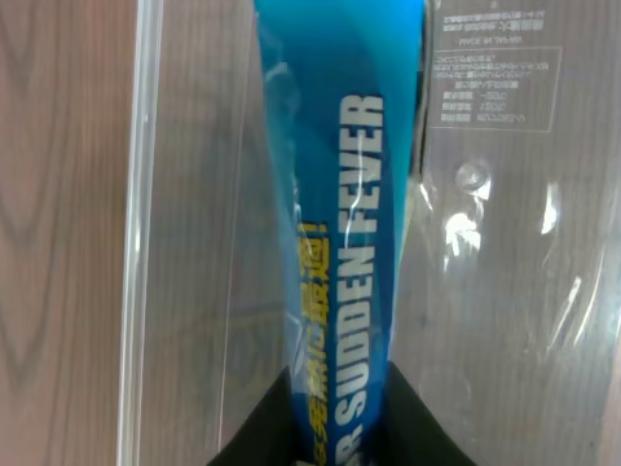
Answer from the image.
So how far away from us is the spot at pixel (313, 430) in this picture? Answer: Somewhere near 0.070 m.
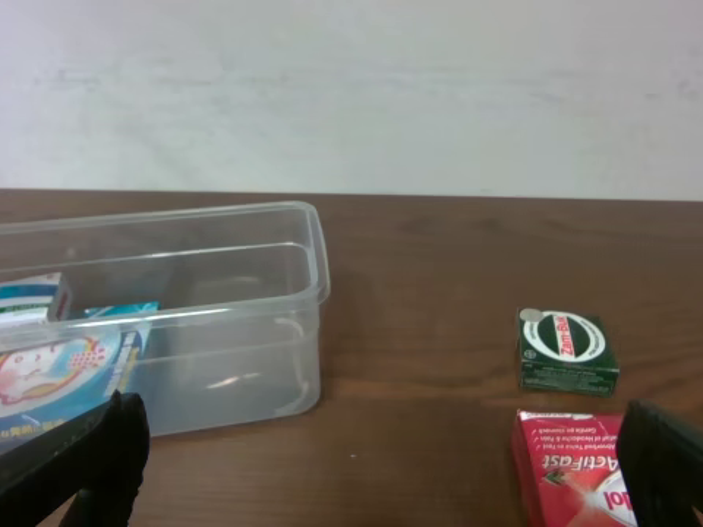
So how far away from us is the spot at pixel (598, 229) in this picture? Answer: Somewhere near 0.512 m.
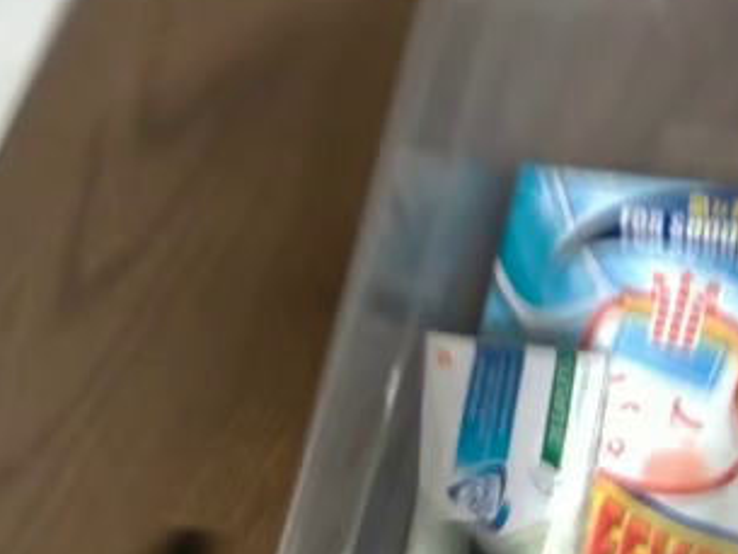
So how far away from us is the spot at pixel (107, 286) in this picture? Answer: Somewhere near 0.375 m.
